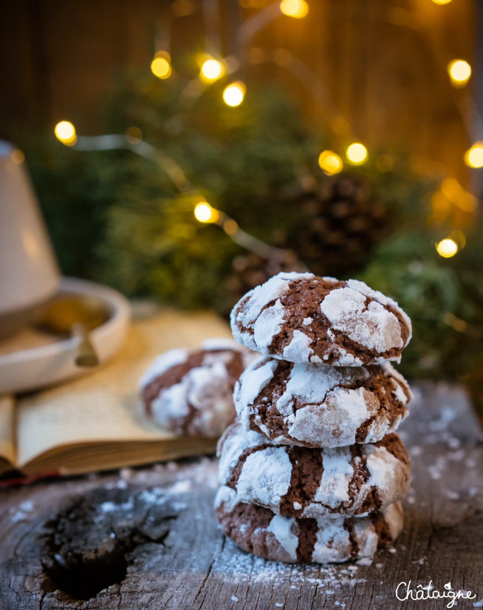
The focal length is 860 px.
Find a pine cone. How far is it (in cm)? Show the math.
Location: (339, 225)
Edge pixels: (316, 274), (361, 180)
Size in the image = sqrt((361 - 316)**2 + (274 - 180)**2) = 104 px
True size ~ 4.6 cm
Depth = focal length * true size / size in the image = 860 * 4.6 / 104 = 38.0 cm
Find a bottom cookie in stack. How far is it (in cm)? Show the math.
Location: (305, 532)
Edge pixels: (220, 522), (395, 537)
Size in the image = sqrt((395 - 220)**2 + (537 - 522)**2) = 176 px
True size ~ 4.8 cm
Depth = focal length * true size / size in the image = 860 * 4.8 / 176 = 23.5 cm
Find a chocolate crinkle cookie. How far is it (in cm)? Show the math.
Location: (312, 474)
Edge pixels: (219, 469), (409, 481)
Size in the image = sqrt((409 - 219)**2 + (481 - 469)**2) = 190 px
True size ~ 5.1 cm
Depth = focal length * true size / size in the image = 860 * 5.1 / 190 = 23.1 cm
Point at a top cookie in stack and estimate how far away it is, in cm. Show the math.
Location: (321, 321)
Edge pixels: (232, 312), (410, 331)
Size in the image = sqrt((410 - 232)**2 + (331 - 312)**2) = 179 px
True size ~ 4.5 cm
Depth = focal length * true size / size in the image = 860 * 4.5 / 179 = 21.6 cm
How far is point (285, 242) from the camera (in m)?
0.398
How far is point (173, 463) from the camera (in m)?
0.293
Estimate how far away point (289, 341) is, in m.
0.214
